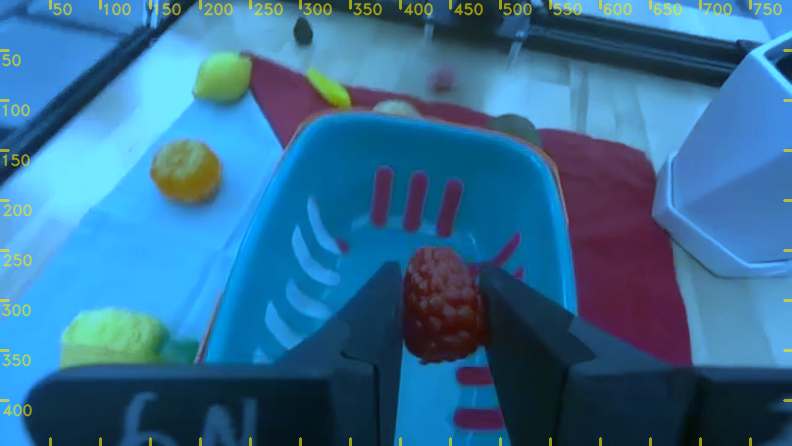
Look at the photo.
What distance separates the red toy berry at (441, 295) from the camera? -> It's about 101 mm away.
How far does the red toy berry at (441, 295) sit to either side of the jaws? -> Just about 1 mm right.
